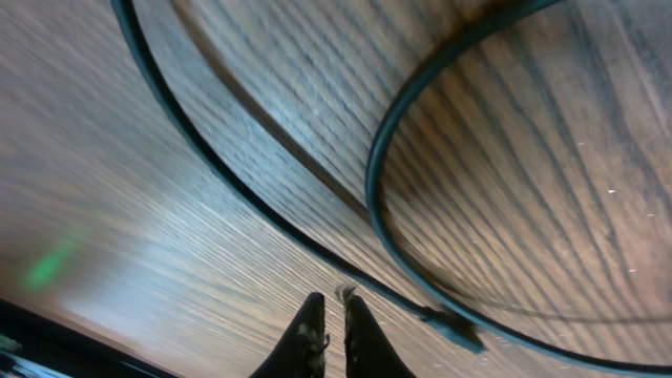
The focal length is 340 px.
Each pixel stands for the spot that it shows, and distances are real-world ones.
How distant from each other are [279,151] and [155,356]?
0.888ft

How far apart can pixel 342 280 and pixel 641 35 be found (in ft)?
0.384

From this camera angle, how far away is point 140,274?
180 mm

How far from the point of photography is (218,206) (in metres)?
0.125

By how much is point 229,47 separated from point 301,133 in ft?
0.092

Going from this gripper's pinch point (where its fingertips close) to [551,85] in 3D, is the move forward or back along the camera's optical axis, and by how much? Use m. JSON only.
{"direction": "back", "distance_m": 0.023}

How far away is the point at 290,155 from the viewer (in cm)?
10.2

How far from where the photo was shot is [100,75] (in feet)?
0.313

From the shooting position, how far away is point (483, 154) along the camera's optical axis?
0.088 m

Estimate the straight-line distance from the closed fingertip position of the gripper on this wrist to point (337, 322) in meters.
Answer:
0.082

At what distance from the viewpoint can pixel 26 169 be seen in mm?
135

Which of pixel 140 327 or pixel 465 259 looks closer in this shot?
pixel 465 259

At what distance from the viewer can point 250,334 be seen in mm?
205

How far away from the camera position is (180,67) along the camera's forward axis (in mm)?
89

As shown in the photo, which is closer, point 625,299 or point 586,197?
point 586,197

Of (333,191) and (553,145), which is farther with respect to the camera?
(333,191)

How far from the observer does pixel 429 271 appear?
12.6cm

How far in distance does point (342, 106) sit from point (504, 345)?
0.443 ft

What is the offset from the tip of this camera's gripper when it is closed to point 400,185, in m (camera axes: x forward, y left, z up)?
(0.005, -0.020, 0.035)

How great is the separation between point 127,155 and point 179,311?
0.123 metres

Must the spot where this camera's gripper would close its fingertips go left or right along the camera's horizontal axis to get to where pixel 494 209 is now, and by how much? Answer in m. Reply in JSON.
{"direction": "right", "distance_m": 0.047}

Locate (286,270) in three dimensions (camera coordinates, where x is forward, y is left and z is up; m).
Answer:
(0.147, 0.022, -0.035)

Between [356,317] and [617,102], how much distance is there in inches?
2.89

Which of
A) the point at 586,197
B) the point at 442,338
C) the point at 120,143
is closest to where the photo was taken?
the point at 586,197

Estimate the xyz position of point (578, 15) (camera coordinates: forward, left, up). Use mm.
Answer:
(63, -45, 33)

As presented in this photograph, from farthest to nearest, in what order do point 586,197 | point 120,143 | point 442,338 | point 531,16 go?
point 442,338 > point 120,143 > point 586,197 > point 531,16

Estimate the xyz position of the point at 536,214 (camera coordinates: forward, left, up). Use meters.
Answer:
(0.098, -0.057, -0.007)
